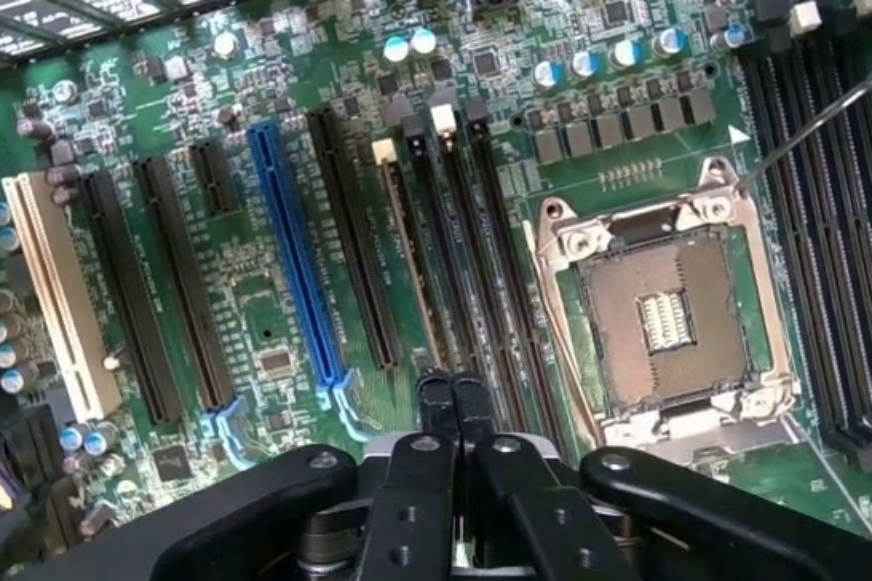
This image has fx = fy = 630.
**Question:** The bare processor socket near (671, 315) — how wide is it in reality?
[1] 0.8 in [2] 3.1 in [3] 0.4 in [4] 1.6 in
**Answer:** 2

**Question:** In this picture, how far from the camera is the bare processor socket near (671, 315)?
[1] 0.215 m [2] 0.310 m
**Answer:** 1

